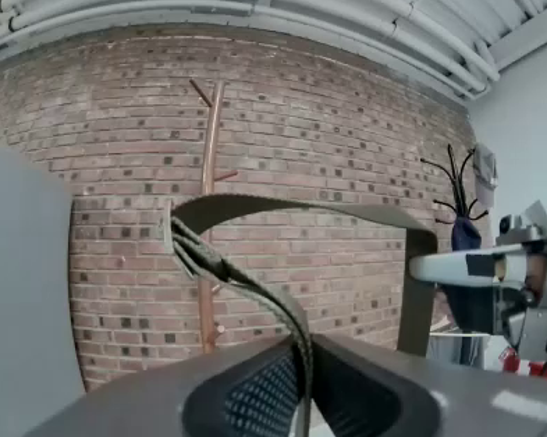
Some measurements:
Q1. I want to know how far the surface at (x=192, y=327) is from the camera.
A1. The camera is 75 cm from the surface at (x=192, y=327).

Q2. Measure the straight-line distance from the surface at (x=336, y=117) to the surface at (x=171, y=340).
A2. 128 cm or so.

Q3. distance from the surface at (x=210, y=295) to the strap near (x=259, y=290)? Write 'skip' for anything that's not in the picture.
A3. About 43 cm.

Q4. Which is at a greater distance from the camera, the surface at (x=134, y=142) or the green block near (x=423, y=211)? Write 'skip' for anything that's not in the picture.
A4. skip

